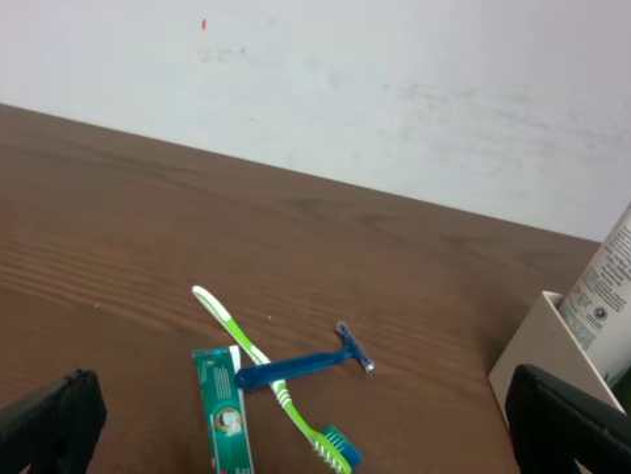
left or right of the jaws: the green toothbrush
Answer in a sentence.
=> It's right for the green toothbrush.
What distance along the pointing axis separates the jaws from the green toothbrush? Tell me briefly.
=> About 0.11 meters, forward only.
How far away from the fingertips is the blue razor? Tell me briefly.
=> My estimate: 0.20 meters.
